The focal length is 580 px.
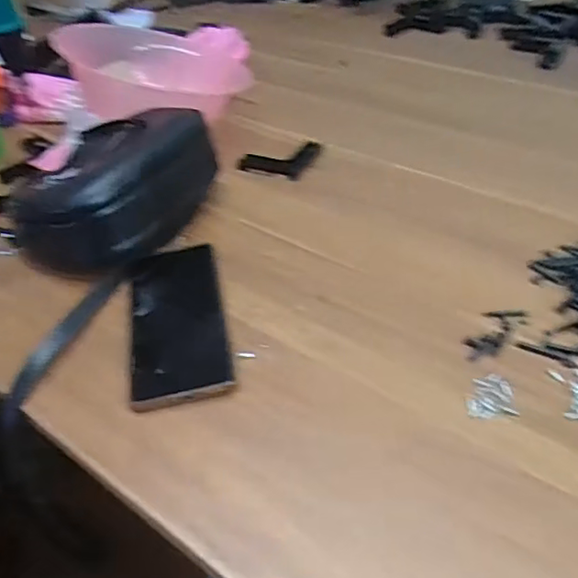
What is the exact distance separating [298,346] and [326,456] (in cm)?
9.2

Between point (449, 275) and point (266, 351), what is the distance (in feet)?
0.554

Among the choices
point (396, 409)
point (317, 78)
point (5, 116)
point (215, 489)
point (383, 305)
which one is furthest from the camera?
point (317, 78)

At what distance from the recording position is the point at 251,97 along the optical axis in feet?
2.484

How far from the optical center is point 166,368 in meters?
0.825

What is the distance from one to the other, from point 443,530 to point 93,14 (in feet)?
3.261

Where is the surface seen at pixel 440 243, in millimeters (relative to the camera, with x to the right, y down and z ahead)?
(137, -41, 524)

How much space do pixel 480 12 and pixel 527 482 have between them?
0.831 m

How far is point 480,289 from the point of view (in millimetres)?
470

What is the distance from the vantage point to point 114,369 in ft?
1.414

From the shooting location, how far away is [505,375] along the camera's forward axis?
40.0cm

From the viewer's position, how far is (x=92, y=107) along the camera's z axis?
0.661 meters

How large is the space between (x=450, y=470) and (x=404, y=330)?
0.114 m

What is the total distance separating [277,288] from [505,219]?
9.23 inches

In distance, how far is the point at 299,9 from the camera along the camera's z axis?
3.399 ft

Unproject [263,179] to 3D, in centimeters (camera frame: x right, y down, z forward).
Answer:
(-2.6, -11.5, 61.1)

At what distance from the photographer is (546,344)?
418mm

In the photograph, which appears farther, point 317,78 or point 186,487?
point 317,78

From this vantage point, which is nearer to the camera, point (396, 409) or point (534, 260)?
point (396, 409)

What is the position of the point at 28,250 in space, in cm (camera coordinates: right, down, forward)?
(-22.8, -3.4, 51.0)

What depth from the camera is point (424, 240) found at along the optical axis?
527 millimetres

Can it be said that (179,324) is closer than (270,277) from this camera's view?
No

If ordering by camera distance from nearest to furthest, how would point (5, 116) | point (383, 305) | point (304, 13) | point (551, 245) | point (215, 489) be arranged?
point (215, 489) < point (383, 305) < point (551, 245) < point (5, 116) < point (304, 13)
